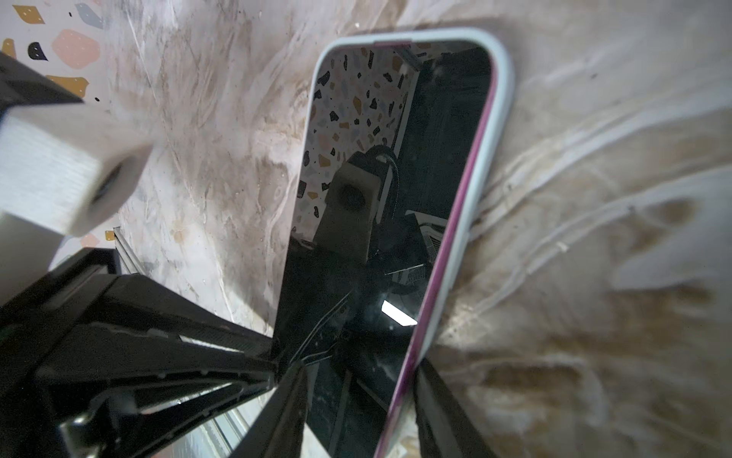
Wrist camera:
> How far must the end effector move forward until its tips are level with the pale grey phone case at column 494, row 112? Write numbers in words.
Fourteen millimetres
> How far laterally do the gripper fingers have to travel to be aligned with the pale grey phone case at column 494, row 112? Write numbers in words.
Right thirty-eight millimetres
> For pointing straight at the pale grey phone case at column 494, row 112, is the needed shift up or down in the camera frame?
Up
